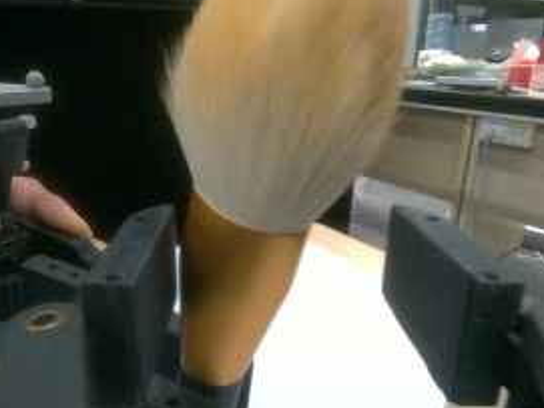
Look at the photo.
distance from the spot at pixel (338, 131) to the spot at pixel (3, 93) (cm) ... 11.4
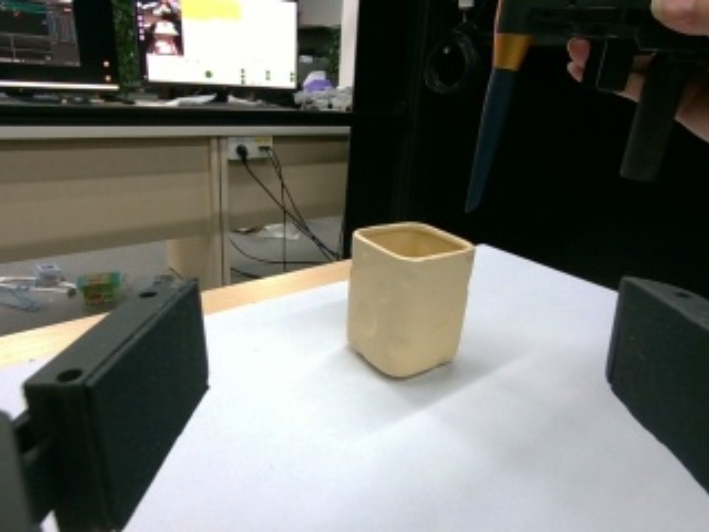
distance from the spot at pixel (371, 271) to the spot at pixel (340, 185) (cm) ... 164.2
